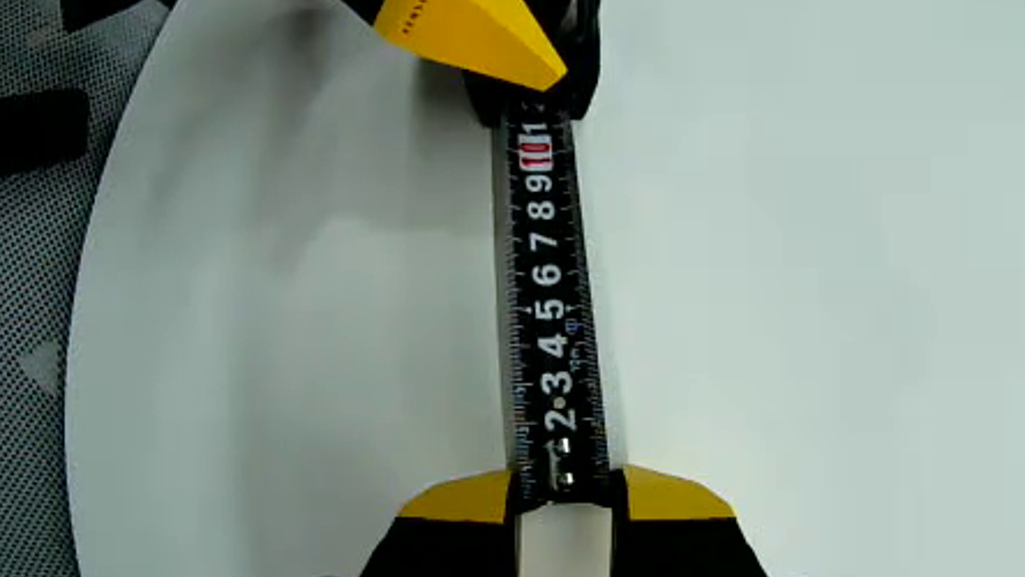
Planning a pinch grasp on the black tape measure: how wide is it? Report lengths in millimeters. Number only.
21
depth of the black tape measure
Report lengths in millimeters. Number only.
116
